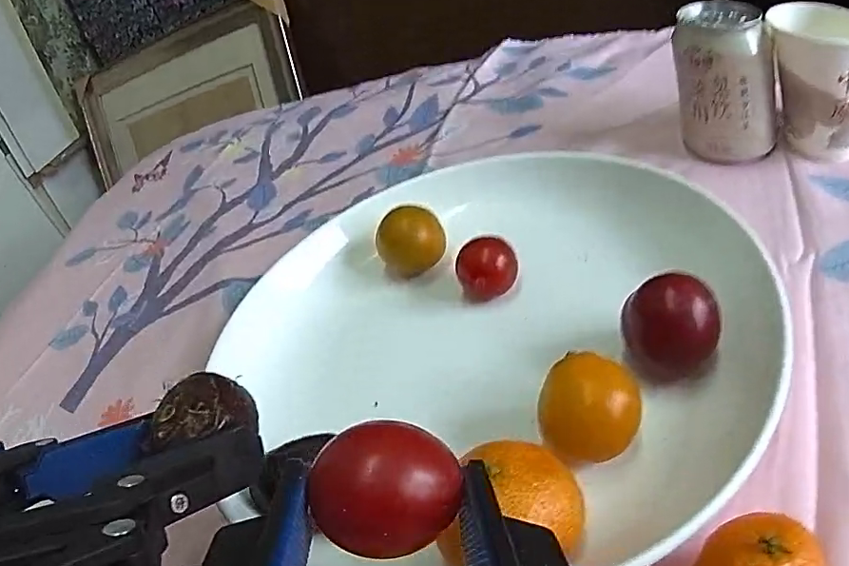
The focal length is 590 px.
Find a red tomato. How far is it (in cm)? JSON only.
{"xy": [385, 486], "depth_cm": 10.9}
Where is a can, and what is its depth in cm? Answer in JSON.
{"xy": [723, 56], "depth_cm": 26.3}
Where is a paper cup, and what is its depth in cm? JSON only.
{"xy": [823, 44], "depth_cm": 22.2}
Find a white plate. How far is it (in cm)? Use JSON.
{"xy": [333, 344], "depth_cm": 30.0}
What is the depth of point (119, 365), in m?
0.37
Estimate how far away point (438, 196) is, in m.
0.33
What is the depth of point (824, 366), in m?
0.19
